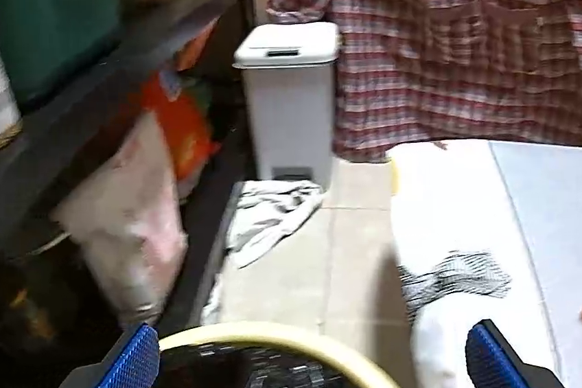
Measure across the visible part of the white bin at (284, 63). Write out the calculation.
Physical span: about 17.6 cm
Edges: (248, 101), (333, 105)
Span in pixels = sqrt((333 - 248)^2 + (105 - 101)^2) = 85 px
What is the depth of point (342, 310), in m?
0.726
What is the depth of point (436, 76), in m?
1.009
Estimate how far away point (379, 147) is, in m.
1.081
